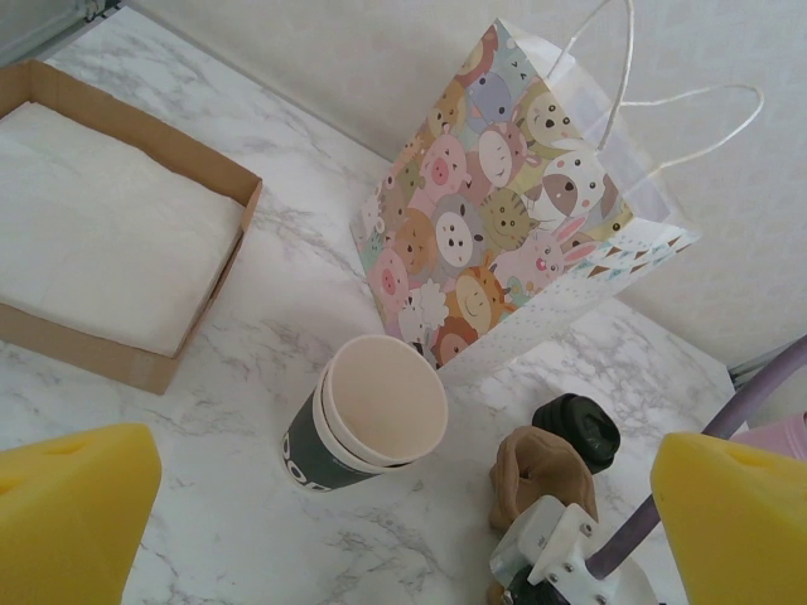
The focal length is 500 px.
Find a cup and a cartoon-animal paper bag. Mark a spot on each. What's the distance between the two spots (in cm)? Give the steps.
Cup: pixel (385, 406), depth ≈ 35.2 cm
Cartoon-animal paper bag: pixel (502, 226), depth ≈ 38.9 cm
Gap in the image plane ≈ 16.2 cm
Depth gap = 38.9 - 35.2 = 3.7 cm
Total distance = sqrt(gap in the image plane^2 + depth gap^2) = sqrt(16.2^2 + 3.7^2) = 16.6 cm
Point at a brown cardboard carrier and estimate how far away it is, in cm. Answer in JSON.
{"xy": [32, 81], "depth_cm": 40.5}
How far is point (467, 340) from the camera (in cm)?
42.3
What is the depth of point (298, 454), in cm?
35.3
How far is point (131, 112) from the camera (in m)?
0.428
